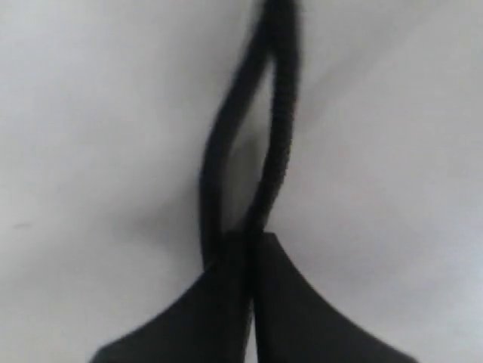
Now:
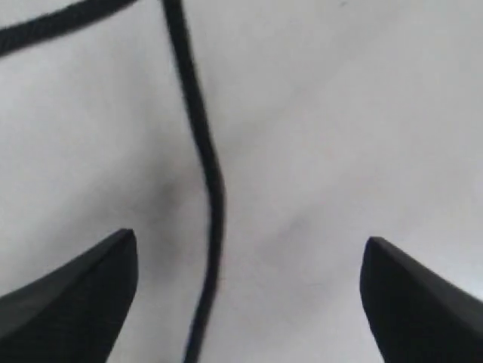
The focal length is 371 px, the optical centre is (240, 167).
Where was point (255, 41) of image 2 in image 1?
out of view
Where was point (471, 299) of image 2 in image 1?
on the gripper
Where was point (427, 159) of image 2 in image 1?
out of view
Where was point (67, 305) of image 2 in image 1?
on the gripper
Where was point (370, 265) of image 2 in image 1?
on the gripper
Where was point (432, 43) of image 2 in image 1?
out of view
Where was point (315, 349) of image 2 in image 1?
out of view
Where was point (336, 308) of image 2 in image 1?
out of view
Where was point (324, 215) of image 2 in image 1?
out of view
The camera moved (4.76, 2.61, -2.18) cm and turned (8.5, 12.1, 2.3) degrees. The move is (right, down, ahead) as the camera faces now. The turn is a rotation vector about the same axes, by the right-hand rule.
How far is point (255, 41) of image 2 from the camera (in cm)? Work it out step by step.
Same point in image 1: out of view, so can't triangulate
Depth ≈ 14.2 cm
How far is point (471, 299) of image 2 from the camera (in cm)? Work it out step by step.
Same point in image 1: it moves with the camera, so can't triangulate
Depth ≈ 8.2 cm
